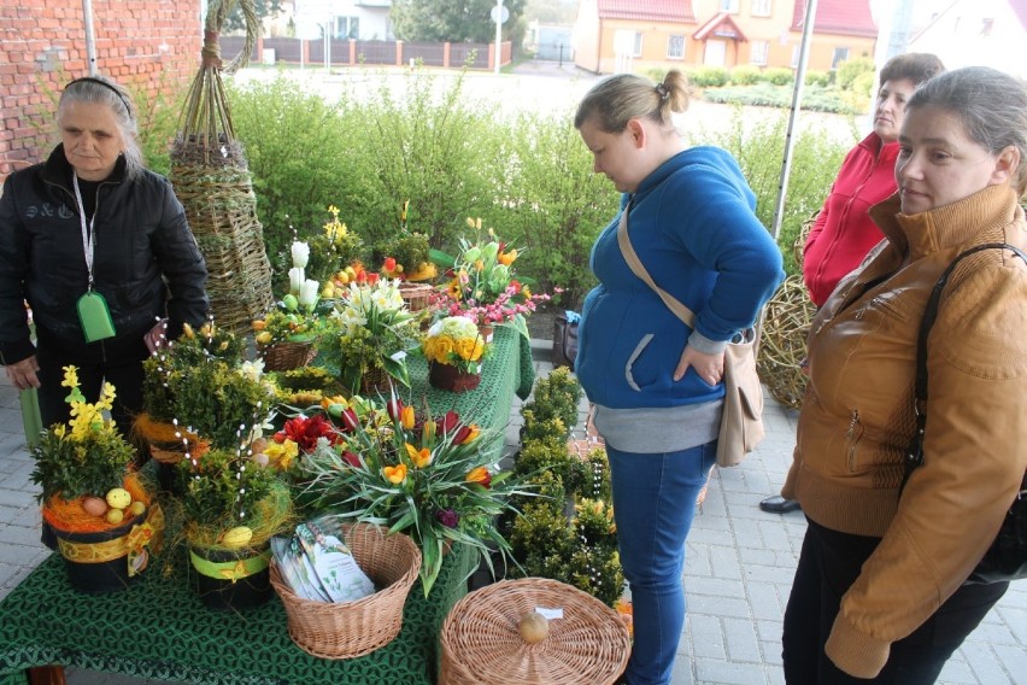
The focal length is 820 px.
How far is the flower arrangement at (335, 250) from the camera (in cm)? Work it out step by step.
Endpoints: (308, 274), (359, 236)
Actual size ~ 28.1 cm
Apparent size = sqrt((359 - 308)**2 + (274 - 236)**2) = 64 px
Depth = focal length * actual size / apparent size = 820 * 28.1 / 64 = 360.0 cm
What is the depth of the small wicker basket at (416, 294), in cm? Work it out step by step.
Endpoints: (399, 291), (434, 291)
Actual size ~ 15.4 cm
Apparent size = 434 - 399 = 35 px
Depth = focal length * actual size / apparent size = 820 * 15.4 / 35 = 360.8 cm
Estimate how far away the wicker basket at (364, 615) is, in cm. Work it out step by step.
Endpoints: (270, 574), (419, 574)
Actual size ~ 29.8 cm
Apparent size = 419 - 270 = 149 px
Depth = focal length * actual size / apparent size = 820 * 29.8 / 149 = 164.0 cm
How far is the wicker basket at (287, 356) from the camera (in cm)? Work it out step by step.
Endpoints: (263, 360), (315, 351)
Actual size ~ 18.8 cm
Apparent size = sqrt((315 - 263)**2 + (360 - 351)**2) = 53 px
Depth = focal length * actual size / apparent size = 820 * 18.8 / 53 = 290.9 cm
